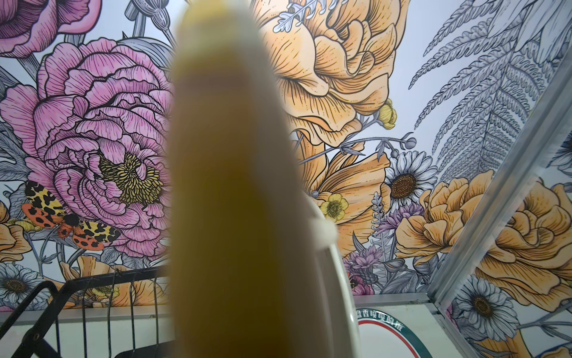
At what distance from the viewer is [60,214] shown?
0.364 meters

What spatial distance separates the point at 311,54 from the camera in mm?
294

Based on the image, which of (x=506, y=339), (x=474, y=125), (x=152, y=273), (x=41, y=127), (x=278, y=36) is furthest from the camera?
(x=506, y=339)

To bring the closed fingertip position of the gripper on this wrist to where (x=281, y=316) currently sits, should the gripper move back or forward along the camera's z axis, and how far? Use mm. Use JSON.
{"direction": "back", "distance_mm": 17}

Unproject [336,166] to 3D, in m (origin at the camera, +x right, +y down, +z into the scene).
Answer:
(0.105, -0.041, 0.373)

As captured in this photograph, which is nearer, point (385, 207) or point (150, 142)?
point (150, 142)

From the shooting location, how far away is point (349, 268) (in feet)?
1.633

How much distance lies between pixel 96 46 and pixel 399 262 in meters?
0.695

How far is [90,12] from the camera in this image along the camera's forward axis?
0.252 meters

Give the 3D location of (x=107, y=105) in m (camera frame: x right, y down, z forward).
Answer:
(-0.256, -0.118, 0.297)

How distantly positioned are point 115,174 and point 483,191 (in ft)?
2.378

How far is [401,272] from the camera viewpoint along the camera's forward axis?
1.726ft

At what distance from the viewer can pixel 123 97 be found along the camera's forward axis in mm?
295

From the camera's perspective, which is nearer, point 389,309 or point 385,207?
point 385,207

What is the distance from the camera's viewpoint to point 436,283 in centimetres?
54.3

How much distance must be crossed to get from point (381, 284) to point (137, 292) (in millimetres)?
609

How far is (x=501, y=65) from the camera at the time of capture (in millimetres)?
321

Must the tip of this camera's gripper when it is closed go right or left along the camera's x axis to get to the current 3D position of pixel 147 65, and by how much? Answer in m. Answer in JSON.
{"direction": "left", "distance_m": 0.186}

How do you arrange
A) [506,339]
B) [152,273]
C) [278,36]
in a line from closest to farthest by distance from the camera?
[152,273] → [278,36] → [506,339]

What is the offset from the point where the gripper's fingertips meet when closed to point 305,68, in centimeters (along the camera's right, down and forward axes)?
(3.9, -22.0, 20.7)

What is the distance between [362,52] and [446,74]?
0.146 metres

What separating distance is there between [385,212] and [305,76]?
30.8 cm

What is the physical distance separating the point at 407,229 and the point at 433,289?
0.769ft

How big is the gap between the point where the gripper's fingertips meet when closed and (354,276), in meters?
0.488

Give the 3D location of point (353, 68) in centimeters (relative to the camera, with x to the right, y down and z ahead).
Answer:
(11.3, -17.3, 30.6)

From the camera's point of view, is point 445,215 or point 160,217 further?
point 445,215

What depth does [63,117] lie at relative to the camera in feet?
0.981
